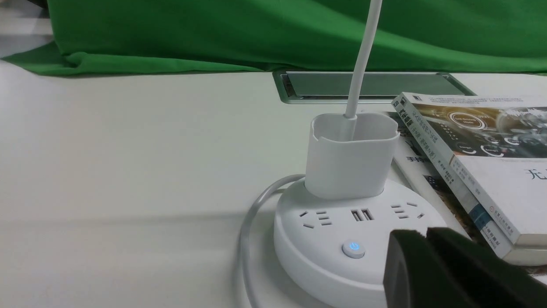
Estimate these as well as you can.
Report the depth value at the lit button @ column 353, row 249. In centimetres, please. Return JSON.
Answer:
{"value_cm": 27}
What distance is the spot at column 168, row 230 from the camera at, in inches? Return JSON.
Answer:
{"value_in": 13}
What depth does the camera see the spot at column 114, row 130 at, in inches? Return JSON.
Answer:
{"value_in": 18}
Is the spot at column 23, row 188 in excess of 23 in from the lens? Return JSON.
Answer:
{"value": false}
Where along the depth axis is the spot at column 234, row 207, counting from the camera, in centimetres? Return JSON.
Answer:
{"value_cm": 35}
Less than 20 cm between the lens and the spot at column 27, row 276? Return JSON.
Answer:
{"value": false}
